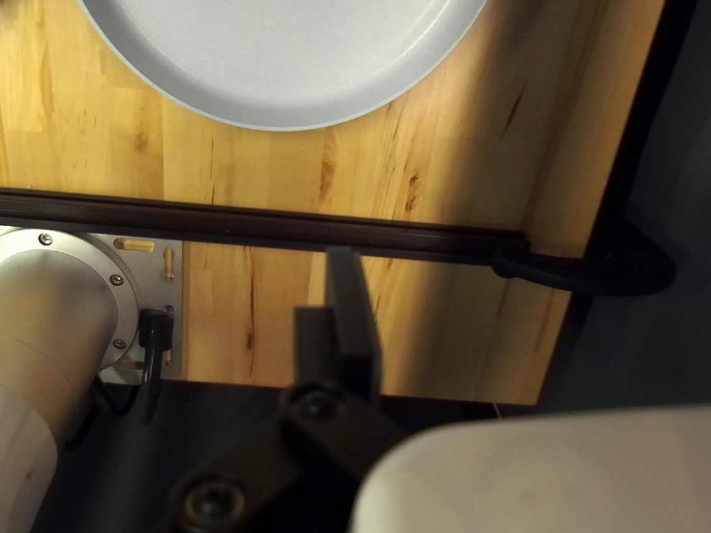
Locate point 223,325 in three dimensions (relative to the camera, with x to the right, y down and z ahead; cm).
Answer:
(-10.1, 4.5, 49.6)

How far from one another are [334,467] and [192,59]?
357 mm

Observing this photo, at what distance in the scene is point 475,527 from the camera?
69mm

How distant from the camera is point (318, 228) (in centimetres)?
45.1

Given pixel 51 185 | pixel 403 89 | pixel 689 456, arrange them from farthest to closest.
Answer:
pixel 51 185 > pixel 403 89 > pixel 689 456

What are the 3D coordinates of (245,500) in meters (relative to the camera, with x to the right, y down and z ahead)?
(-0.015, 0.033, 0.091)

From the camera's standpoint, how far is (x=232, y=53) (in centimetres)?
40.1

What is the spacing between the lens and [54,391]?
0.347m

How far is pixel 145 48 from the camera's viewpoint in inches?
15.35

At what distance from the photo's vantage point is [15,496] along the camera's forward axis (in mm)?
290

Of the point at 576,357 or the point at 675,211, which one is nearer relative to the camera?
the point at 675,211

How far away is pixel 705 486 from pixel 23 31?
0.429 meters

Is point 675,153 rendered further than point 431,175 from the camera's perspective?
Yes

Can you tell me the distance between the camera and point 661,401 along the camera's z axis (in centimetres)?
49.6

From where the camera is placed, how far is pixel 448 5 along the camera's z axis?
1.313 feet

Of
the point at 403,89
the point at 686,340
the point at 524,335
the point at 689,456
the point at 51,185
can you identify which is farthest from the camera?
the point at 524,335

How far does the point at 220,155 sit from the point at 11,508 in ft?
0.812

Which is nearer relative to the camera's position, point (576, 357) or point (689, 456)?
point (689, 456)

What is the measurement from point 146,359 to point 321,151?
20.2 cm

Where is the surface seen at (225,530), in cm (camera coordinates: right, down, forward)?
(-1.7, 3.5, 8.7)

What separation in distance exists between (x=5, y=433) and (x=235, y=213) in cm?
20.6

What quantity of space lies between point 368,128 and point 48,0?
0.210 metres

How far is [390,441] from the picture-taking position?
92 mm
